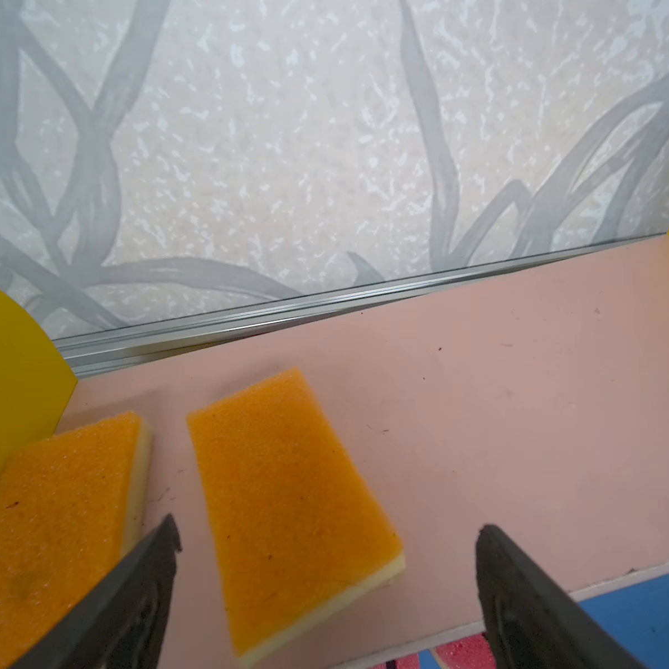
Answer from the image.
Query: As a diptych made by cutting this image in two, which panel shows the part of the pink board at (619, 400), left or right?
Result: right
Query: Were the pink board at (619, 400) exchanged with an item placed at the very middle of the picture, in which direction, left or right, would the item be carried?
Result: right
